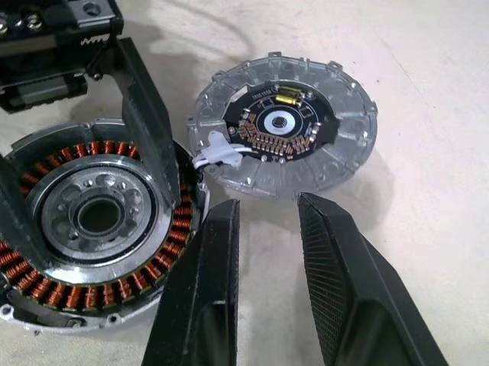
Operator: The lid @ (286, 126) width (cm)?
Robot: 8.8 cm
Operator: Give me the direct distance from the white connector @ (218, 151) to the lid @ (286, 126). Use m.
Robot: 0.037 m
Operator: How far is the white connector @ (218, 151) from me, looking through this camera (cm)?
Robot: 14.0 cm
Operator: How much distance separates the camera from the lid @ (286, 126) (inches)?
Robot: 5.9 in
